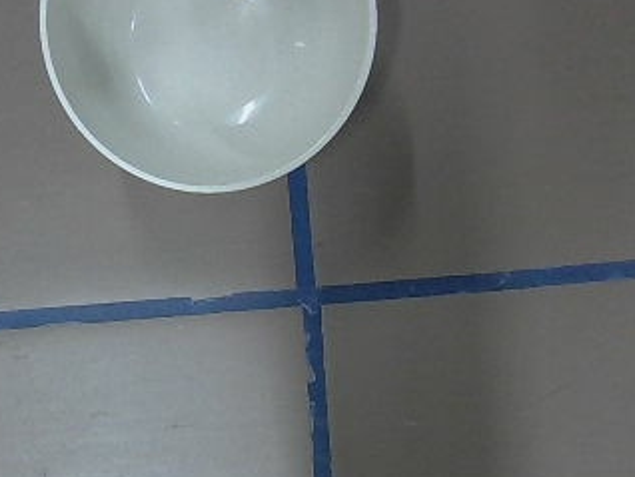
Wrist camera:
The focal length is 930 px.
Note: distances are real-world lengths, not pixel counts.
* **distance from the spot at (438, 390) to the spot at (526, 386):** 4.8 centimeters
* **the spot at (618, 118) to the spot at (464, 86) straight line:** 8.3 centimeters
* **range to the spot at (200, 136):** 49.6 centimeters
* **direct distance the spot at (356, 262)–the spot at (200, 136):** 10.6 centimeters
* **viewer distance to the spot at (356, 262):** 49.8 centimeters
